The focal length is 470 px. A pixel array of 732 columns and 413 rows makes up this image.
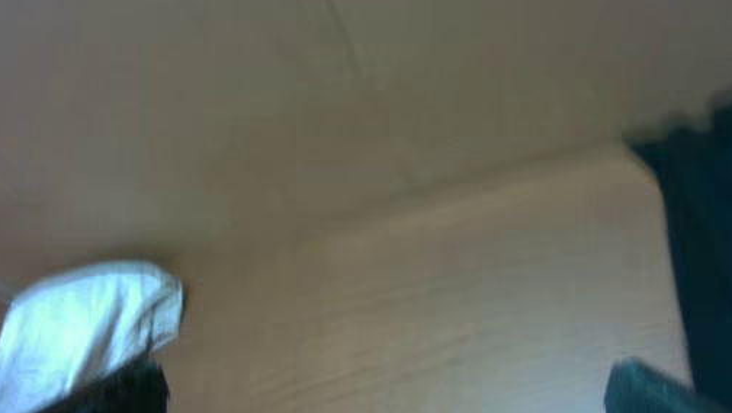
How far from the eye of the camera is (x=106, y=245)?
2.777 ft

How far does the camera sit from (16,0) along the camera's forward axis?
1.691 ft

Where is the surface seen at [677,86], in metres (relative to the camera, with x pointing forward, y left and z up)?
(0.614, -0.420, 0.162)

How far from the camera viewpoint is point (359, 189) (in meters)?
0.751

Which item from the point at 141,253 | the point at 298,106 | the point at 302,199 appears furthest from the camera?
the point at 141,253

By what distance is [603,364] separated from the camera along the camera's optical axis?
0.490m

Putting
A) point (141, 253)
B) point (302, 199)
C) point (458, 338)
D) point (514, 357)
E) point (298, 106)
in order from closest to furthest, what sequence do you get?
point (514, 357) < point (458, 338) < point (298, 106) < point (302, 199) < point (141, 253)

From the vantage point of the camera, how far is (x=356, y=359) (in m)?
0.611

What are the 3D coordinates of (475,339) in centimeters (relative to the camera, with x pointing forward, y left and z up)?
(56.6, -13.4, -16.1)

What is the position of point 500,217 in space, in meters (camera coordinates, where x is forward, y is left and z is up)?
(0.673, -0.194, -0.016)

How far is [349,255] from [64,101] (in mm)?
435

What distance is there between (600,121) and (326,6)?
1.353 ft

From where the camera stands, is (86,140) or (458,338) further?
(86,140)

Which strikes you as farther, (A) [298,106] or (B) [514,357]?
(A) [298,106]

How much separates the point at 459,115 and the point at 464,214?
0.150 meters

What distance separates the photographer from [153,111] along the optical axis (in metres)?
0.627

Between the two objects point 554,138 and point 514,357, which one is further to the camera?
point 554,138

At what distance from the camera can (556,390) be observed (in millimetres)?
491

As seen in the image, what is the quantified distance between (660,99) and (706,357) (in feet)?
1.165

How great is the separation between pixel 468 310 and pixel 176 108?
46.0cm

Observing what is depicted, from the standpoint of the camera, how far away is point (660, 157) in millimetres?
619

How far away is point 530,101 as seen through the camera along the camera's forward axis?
63.0cm

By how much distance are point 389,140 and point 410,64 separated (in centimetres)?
12.4
